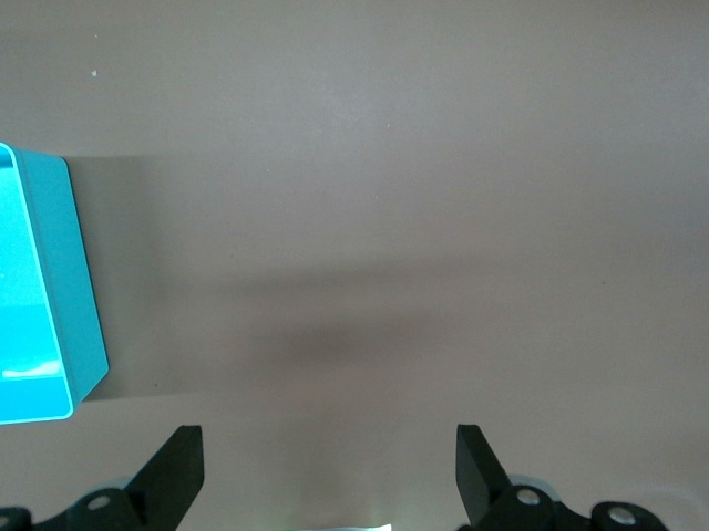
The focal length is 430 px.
Let me check the distance from the surface at (519, 318) to the surface at (649, 430).
29.3 cm.
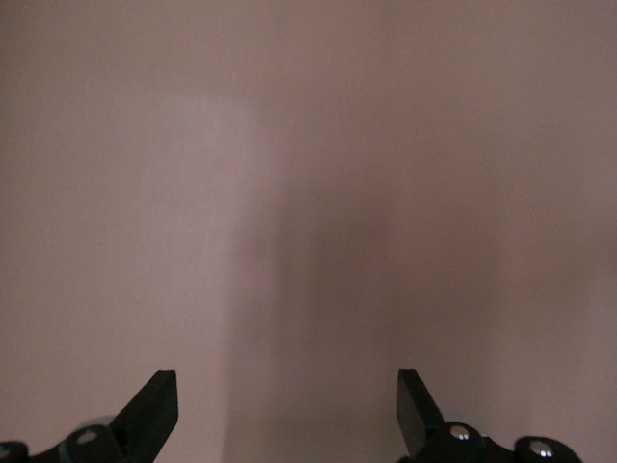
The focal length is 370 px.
Let me check the distance from the surface at (14, 127) to the surface at (226, 385).
29.2 cm.
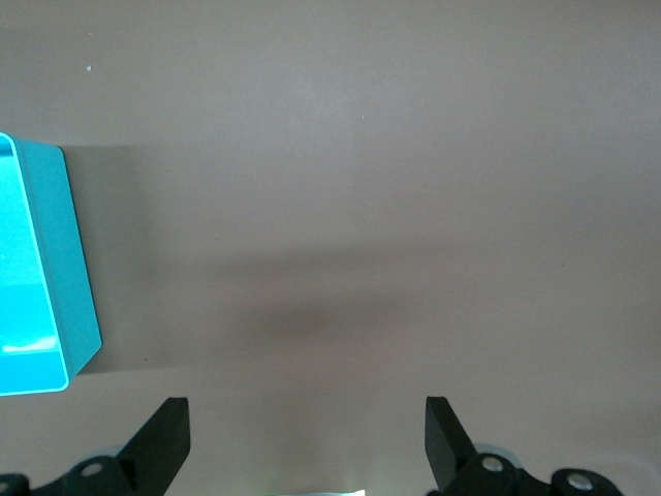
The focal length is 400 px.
Let me check the distance from the surface at (624, 237) to the surface at (570, 354).
20.0 cm.
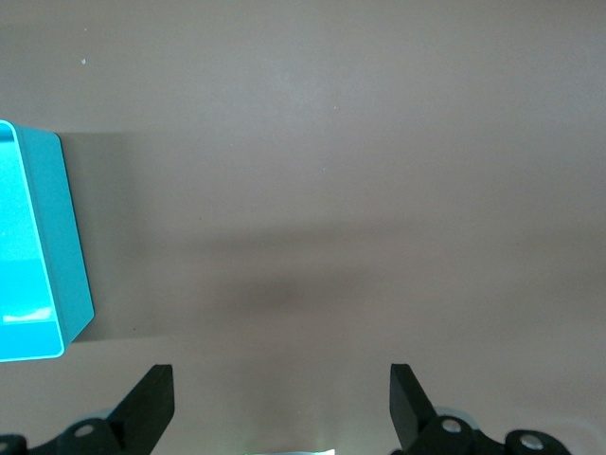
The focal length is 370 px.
Let me check the distance from the surface at (17, 257) to the surface at (396, 18).
67.4 cm.
